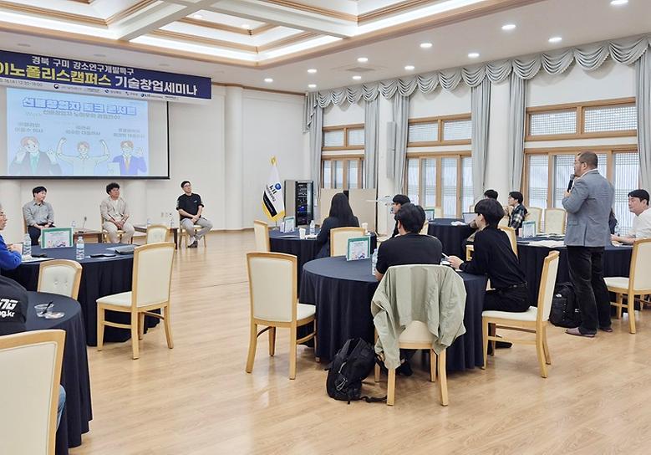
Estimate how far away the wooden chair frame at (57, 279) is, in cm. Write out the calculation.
Edges: (38, 279), (80, 279)
Real size ~ 28.1 cm
Apparent size = 80 - 38 = 42 px
Focal length ~ 600 px
Distance = focal length * real size / apparent size = 600 * 28.1 / 42 = 401.4 cm
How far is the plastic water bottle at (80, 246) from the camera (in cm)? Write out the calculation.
Edges: (79, 236), (80, 260)
Real size ~ 22.3 cm
Apparent size = sqrt((80 - 79)**2 + (260 - 236)**2) = 24 px
Distance = focal length * real size / apparent size = 600 * 22.3 / 24 = 557.5 cm
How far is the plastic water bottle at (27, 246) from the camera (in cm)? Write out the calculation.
Edges: (26, 233), (26, 259)
Real size ~ 22.8 cm
Apparent size = 259 - 233 = 26 px
Distance = focal length * real size / apparent size = 600 * 22.8 / 26 = 526.2 cm
